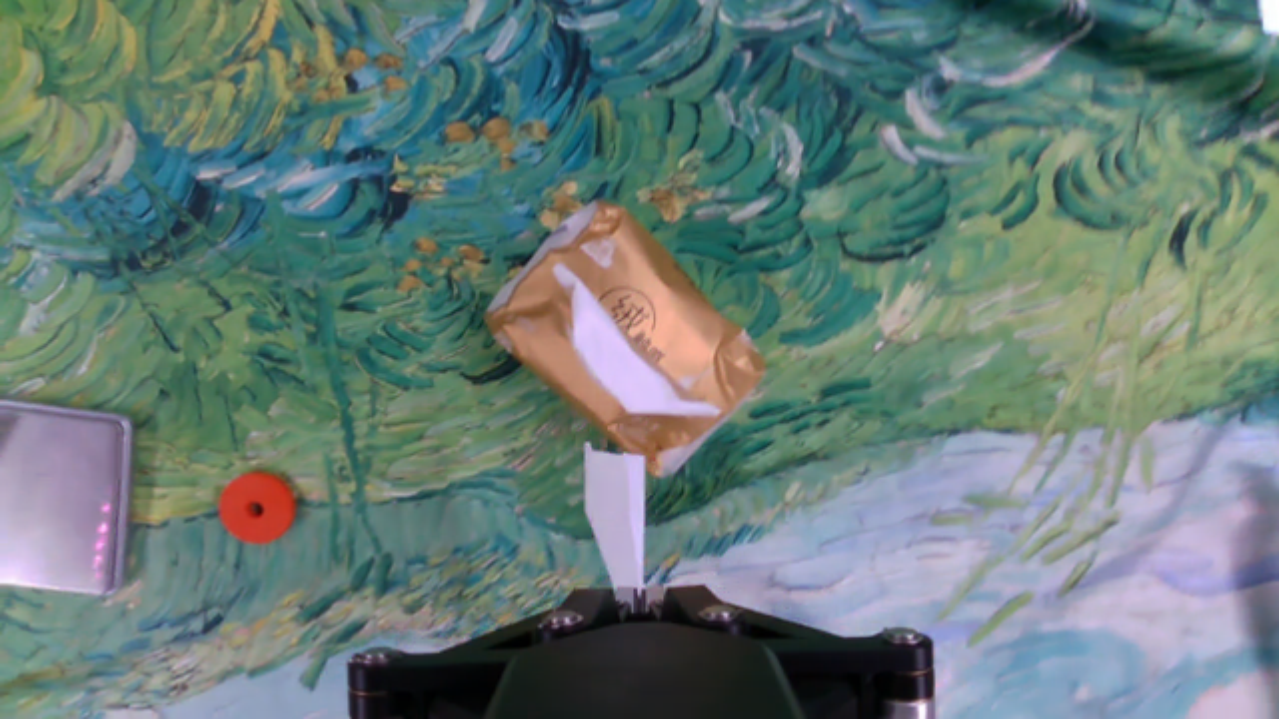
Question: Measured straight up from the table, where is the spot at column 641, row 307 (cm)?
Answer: 5.9

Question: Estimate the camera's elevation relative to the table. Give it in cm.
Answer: 51.9

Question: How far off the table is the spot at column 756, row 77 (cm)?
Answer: 0.0

